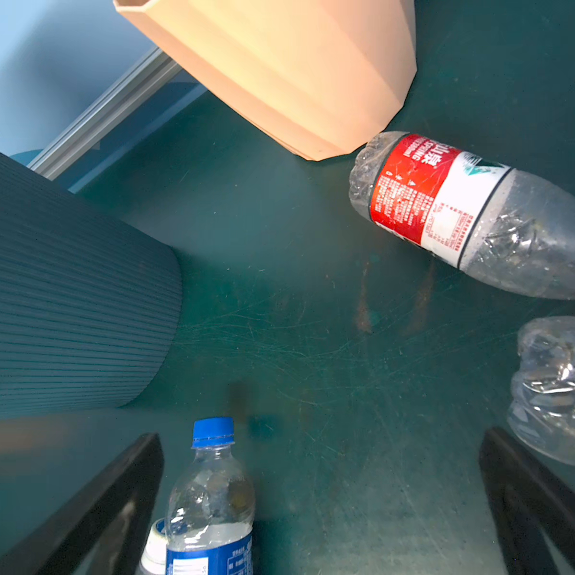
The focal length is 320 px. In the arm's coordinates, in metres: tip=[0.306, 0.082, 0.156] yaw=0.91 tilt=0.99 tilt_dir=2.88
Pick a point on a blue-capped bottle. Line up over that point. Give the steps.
Blue-capped bottle: at (212, 498)
Going straight down, the gripper lands at: (419, 433)
Error right in the image ≈ -0.131 m
Error up in the image ≈ -0.037 m
Image right, in the arm's axes = (cos(yaw), sin(yaw)) = (cos(0.91), sin(0.91)) = (0.614, 0.790)
Image up, in the arm's axes = (-sin(yaw), cos(yaw)) = (-0.790, 0.614)
Move = error right · image right + error up · image up = -0.131 · (0.614, 0.790) + (-0.037) · (-0.790, 0.614) = (-0.051, -0.126) m
Goal = tip + move = (0.306, 0.082) + (-0.051, -0.126) = (0.255, -0.044) m
Distance to move = √((-0.051)² + (-0.126)²) = 0.136 m
Lined up to begin with (within 0.02 m)? 0.136 ≥ 0.02, so no
